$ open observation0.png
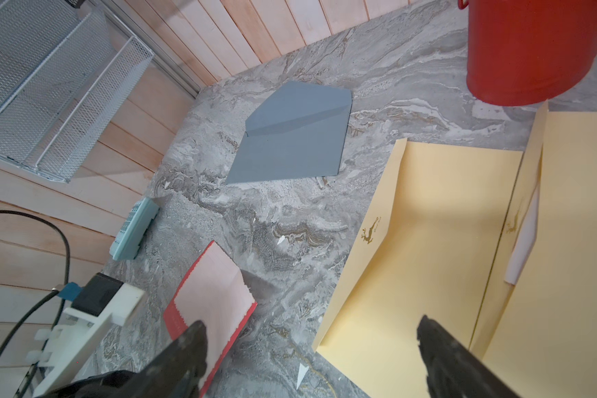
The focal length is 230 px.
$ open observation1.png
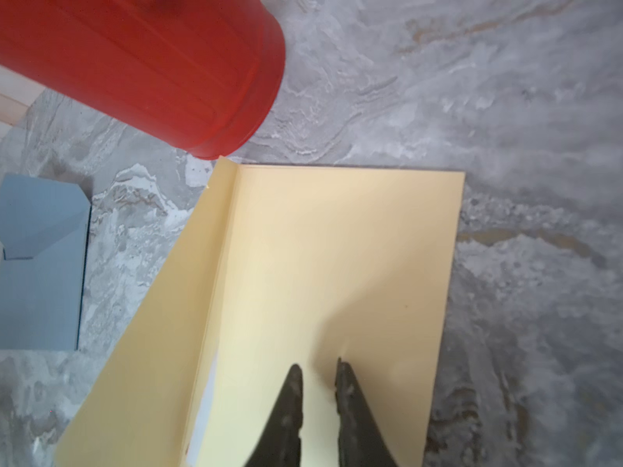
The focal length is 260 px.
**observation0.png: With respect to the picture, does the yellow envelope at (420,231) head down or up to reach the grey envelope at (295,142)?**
up

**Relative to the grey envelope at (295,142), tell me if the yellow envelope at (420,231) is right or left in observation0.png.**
right

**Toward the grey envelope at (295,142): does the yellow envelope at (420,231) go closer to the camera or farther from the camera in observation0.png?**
farther

